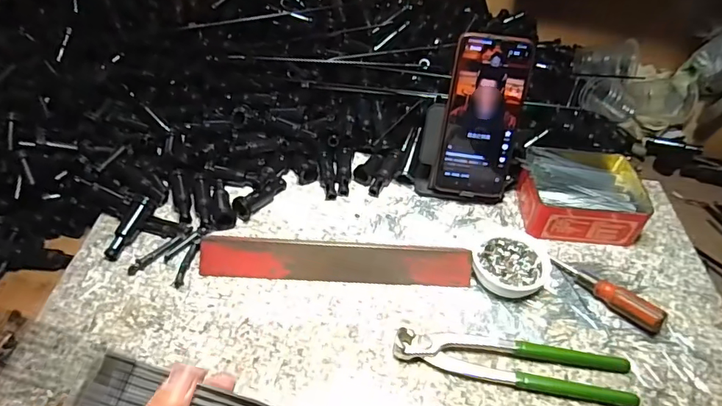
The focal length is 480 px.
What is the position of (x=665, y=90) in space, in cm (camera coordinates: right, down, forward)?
(44.9, -16.6, 71.0)

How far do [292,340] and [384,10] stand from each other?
482 millimetres

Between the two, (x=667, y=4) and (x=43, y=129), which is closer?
(x=43, y=129)

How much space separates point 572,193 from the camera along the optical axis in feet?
1.782

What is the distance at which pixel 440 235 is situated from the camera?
0.521 meters

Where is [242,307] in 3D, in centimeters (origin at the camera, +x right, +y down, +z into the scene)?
(-10.9, 9.6, 44.2)

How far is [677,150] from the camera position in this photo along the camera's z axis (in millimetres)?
691

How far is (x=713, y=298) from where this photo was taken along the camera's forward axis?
19.06 inches

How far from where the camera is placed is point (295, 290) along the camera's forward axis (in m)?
0.460

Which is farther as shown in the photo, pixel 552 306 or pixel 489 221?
pixel 489 221

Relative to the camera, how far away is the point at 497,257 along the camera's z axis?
0.484 metres

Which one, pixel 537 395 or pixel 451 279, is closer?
pixel 537 395

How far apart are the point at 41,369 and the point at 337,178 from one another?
0.331m

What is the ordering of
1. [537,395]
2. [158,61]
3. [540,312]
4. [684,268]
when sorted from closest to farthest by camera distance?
[537,395] → [540,312] → [684,268] → [158,61]

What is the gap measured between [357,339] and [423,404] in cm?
7.8

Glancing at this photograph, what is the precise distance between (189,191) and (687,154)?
67.8cm

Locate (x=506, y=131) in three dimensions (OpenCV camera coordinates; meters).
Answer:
(0.157, -0.077, 0.518)

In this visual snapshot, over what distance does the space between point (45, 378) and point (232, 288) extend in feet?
0.528

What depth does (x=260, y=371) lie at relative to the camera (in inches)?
15.75

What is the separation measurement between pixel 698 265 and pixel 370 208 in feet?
1.173

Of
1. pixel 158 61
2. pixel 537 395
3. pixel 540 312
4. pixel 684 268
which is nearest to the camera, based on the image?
pixel 537 395

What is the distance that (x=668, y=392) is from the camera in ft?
1.341

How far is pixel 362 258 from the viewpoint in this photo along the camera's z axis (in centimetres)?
47.2
